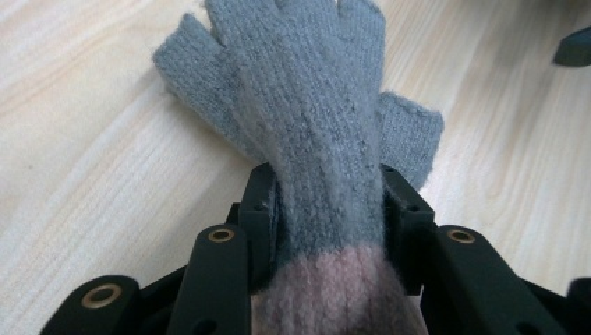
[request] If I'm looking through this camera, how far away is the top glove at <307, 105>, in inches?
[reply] 3.4 in.
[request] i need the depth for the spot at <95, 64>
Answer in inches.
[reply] 4.9 in.
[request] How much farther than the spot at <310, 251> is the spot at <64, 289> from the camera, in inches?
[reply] 0.9 in.
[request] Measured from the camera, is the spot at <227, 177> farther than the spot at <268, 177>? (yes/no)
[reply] Yes.
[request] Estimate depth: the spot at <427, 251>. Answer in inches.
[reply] 2.9 in.
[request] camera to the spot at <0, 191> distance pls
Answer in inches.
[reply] 4.1 in.
